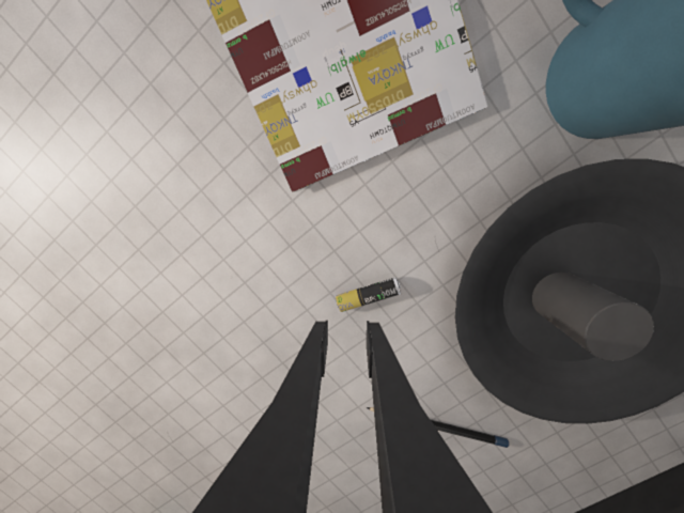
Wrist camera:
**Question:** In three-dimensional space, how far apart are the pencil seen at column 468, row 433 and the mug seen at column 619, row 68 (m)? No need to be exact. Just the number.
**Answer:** 0.28

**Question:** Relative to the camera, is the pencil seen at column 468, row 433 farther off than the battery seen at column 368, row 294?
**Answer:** yes

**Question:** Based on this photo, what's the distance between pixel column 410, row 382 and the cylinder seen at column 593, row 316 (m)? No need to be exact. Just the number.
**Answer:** 0.15

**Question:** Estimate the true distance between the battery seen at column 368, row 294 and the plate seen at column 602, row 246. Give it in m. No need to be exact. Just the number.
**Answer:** 0.18

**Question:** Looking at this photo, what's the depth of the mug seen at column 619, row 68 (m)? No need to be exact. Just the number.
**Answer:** 0.15

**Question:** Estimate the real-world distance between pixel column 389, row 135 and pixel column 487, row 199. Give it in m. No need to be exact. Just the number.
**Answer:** 0.09

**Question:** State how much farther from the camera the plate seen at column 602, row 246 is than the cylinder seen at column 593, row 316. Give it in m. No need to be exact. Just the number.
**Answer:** 0.05

